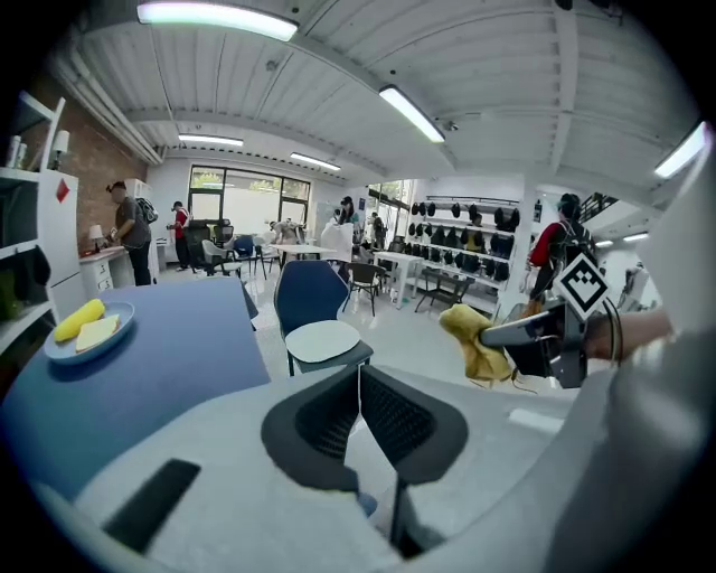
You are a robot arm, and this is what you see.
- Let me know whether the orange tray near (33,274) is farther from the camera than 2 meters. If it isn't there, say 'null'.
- null
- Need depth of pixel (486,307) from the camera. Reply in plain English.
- It's 2.36 meters away.
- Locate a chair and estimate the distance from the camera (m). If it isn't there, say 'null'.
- (317,316), 1.02 meters
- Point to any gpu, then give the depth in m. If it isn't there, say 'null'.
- null
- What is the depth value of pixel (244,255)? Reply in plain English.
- 2.87 meters, roughly.
